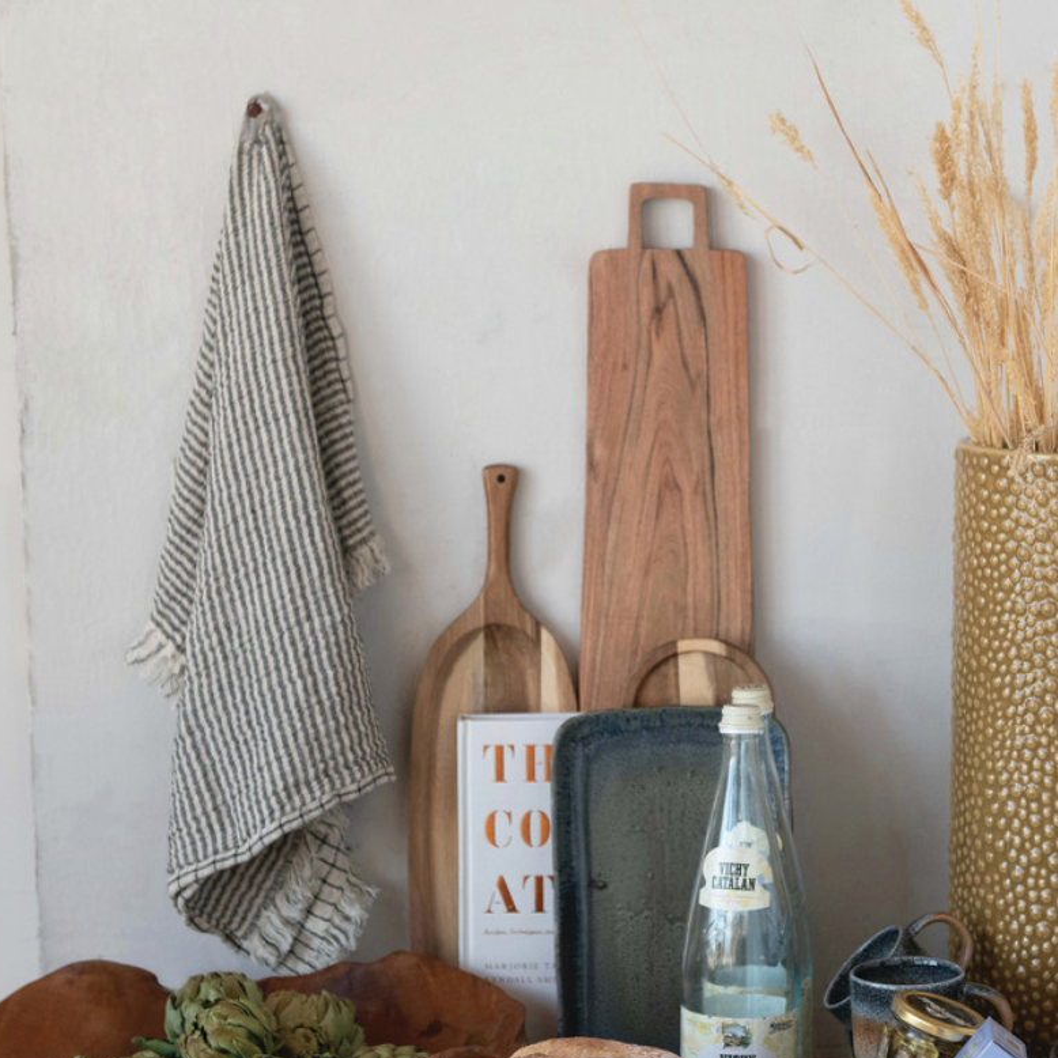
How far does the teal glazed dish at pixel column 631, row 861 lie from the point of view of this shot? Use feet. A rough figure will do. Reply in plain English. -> As far as I can tell, the teal glazed dish at pixel column 631, row 861 is 6 feet from the camera.
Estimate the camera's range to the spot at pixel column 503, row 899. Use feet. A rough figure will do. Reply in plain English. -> The distance between the camera and the spot at pixel column 503, row 899 comes out to 6 feet.
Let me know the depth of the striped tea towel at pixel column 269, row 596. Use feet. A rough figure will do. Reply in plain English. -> From the lens, the striped tea towel at pixel column 269, row 596 is about 6 feet away.
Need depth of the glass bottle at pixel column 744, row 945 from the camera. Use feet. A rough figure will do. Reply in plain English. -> Measured from the camera, the glass bottle at pixel column 744, row 945 is 5 feet away.
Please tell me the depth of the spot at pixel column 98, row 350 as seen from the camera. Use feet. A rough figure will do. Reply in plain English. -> The depth of the spot at pixel column 98, row 350 is 6 feet.
